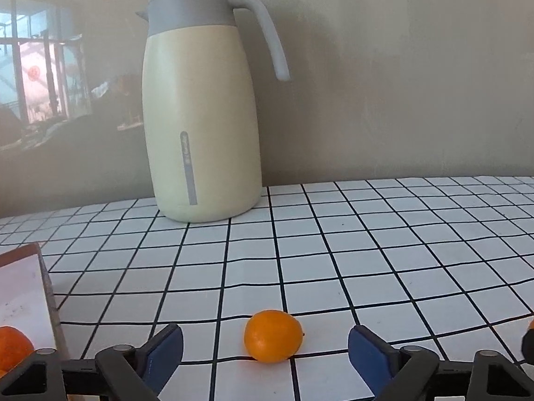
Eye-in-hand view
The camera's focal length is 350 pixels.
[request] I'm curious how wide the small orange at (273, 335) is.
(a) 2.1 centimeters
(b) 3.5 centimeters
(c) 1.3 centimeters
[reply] b
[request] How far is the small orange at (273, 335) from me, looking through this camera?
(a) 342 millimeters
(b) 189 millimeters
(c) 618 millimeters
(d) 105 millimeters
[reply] b
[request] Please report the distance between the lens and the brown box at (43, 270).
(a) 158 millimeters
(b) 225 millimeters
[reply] b
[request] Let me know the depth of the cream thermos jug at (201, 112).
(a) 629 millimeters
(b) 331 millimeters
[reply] b
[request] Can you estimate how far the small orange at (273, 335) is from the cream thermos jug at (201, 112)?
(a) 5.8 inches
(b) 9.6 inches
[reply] b
